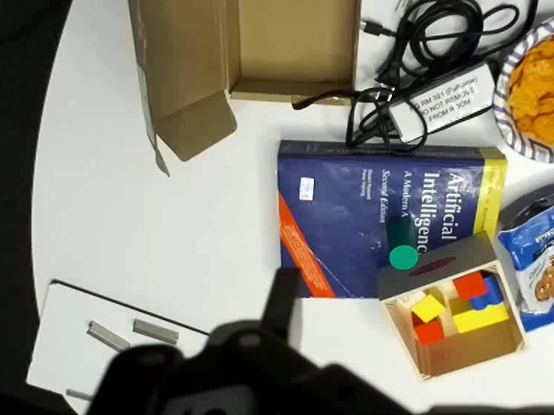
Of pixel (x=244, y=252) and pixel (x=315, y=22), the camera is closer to pixel (x=315, y=22).
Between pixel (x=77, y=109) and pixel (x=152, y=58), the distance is 7.6 inches.
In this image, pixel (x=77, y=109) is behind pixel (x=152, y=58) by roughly 6.2 inches.
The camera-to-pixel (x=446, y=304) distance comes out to 24.8 inches.
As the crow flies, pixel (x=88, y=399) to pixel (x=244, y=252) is 12.9 inches.
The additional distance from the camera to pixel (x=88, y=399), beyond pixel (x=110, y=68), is 7.8 inches.
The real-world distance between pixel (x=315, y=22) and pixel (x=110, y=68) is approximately 8.4 inches.
